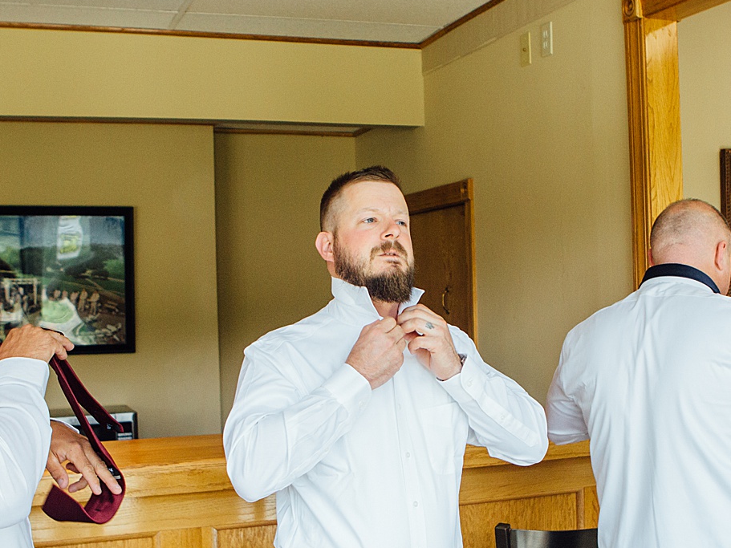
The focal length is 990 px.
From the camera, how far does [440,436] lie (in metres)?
1.91

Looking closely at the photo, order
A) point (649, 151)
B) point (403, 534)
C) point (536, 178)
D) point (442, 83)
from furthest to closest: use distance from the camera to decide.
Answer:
point (442, 83) → point (536, 178) → point (649, 151) → point (403, 534)

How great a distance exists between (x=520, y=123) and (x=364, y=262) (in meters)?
2.52

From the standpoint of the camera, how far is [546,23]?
4030 mm

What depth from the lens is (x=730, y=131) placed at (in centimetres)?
377

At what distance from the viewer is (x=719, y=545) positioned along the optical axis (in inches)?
81.6

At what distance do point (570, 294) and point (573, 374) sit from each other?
1.55 meters

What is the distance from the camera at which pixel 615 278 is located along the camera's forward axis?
11.7 feet

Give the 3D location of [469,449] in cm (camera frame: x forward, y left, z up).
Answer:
(293, -31, -52)

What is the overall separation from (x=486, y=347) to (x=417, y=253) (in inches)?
34.6

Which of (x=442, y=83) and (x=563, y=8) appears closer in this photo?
(x=563, y=8)

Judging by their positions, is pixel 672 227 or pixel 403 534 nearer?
pixel 403 534

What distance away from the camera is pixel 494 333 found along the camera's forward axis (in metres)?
4.55

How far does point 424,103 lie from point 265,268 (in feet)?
4.94

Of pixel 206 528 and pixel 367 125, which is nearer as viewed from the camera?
pixel 206 528

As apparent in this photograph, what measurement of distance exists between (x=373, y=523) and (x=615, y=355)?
0.76m

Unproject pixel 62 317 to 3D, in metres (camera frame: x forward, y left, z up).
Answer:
(5.24, 1.61, -0.23)

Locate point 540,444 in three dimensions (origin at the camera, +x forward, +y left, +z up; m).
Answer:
(2.00, -0.35, -0.34)

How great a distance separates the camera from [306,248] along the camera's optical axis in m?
6.14

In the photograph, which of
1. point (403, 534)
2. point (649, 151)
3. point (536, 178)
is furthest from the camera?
point (536, 178)

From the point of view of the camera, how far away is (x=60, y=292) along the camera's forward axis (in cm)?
523

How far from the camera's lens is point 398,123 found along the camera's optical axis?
5.23 metres

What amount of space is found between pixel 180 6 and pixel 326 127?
139 cm
